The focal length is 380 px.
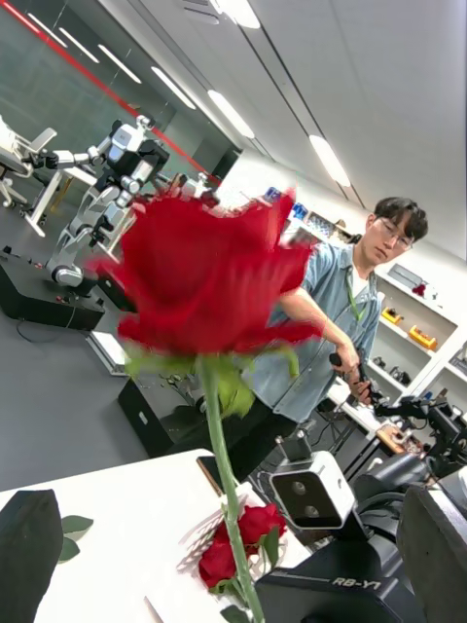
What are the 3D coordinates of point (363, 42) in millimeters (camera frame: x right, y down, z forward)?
(1011, -2067, 2891)

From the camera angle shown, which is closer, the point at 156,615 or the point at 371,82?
the point at 156,615

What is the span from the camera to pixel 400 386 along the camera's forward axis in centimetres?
495.6

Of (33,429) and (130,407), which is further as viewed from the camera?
(130,407)

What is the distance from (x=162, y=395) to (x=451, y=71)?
297.7cm

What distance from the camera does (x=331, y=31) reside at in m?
2.991

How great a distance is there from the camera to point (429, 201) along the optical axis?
179.71 inches

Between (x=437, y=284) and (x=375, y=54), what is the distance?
3.185 meters

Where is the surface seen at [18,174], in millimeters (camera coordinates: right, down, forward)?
(-2475, -1599, 4407)

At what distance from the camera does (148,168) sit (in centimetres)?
254.2

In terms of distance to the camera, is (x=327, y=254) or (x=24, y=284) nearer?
(x=327, y=254)

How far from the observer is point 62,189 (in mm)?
4470

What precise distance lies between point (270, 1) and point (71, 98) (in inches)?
116.48

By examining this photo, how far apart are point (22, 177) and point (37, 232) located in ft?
2.959

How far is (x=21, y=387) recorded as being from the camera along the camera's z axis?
1.960m

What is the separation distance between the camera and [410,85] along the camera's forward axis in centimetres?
301.4

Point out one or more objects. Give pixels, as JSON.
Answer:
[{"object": "held red flower", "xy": [208, 282]}]

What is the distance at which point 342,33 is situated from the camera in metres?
2.933
